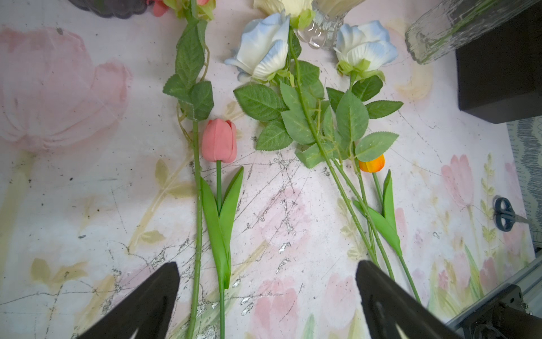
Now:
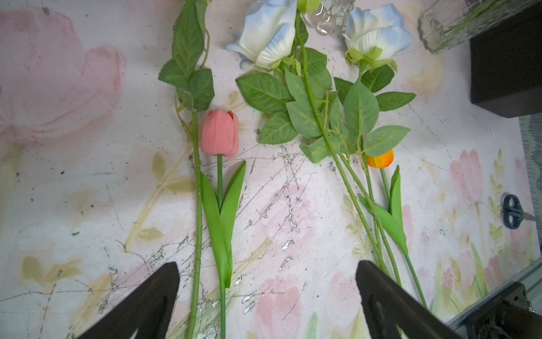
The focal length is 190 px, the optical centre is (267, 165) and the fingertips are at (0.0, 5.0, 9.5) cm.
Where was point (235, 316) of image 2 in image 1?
[234, 318]
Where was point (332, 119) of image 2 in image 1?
[325, 126]
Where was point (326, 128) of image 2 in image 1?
[319, 135]
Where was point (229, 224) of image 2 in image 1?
[228, 227]
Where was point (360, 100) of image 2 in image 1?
[350, 108]
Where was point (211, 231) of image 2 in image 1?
[210, 234]
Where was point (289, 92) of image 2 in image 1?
[283, 102]
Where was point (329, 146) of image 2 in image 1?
[322, 152]
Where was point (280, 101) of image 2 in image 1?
[276, 110]
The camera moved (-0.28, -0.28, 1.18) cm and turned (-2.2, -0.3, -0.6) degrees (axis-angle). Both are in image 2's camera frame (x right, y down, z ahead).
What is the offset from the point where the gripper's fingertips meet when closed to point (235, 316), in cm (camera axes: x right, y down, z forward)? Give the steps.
In image 1: (234, 318)
Lens distortion: small, but non-square pixels can throw off triangulation
Depth ≈ 20.0 cm
Right of the camera ≈ -3.3 cm
Down from the camera ≈ 14.9 cm
From the fingertips = (right, down, depth) − fingertips = (-3.3, 14.9, 20.0) − (0.0, 5.0, 9.5) = (-3.3, 9.9, 10.5) cm
If I closed now, would that point be between the fingertips? no
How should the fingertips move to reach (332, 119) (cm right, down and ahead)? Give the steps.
In image 1: (325, 126)
Lens distortion: small
Without the rotation = (325, 126) rotated by (2.2, 0.3, 0.6) degrees = (327, 119)
Parallax in x = 327 − 332 = -5 px, too small to triangulate
Depth ≈ 24.1 cm
Right of the camera ≈ 8.3 cm
Down from the camera ≈ -5.4 cm
From the fingertips = (right, down, depth) − fingertips = (8.3, -5.4, 24.1) − (0.0, 5.0, 9.5) = (8.3, -10.4, 14.6) cm
If I closed now, would that point be between the fingertips? no
